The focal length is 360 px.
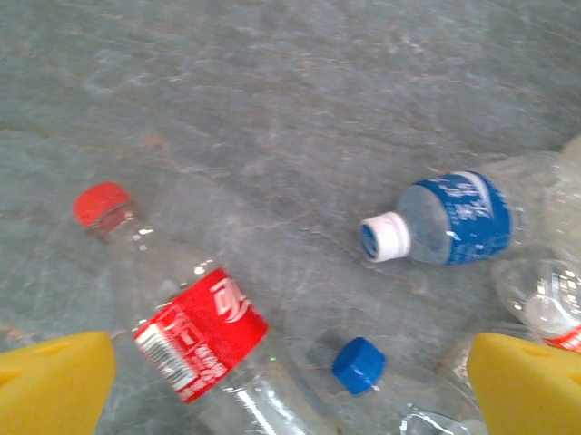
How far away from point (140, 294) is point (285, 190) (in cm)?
12.4

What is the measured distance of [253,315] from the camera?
19.7 centimetres

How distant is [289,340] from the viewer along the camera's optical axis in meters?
0.244

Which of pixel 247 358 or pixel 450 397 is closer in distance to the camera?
pixel 247 358

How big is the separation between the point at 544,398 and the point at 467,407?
21.1 cm

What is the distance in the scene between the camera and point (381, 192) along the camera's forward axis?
0.283 m

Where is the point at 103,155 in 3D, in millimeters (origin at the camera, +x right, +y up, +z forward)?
(-128, 44, 249)

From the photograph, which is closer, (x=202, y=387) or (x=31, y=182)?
(x=202, y=387)

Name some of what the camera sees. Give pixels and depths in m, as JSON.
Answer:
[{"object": "blue-capped bottle", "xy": [359, 365], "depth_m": 0.203}, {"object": "red-labelled bottle", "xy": [195, 340], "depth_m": 0.175}, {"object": "blue-labelled bottle", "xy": [454, 217], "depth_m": 0.220}]

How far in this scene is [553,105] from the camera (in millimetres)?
339

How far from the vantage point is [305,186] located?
272 millimetres

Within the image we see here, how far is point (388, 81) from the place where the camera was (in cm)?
30.9

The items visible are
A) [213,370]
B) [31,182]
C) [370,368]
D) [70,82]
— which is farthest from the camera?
[70,82]

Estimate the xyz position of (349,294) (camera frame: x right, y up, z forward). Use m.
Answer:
(0.046, -0.055, 0.259)

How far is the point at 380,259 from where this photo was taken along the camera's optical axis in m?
0.231

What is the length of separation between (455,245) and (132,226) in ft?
0.666

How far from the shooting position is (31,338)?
0.215m

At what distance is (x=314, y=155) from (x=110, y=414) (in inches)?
8.72
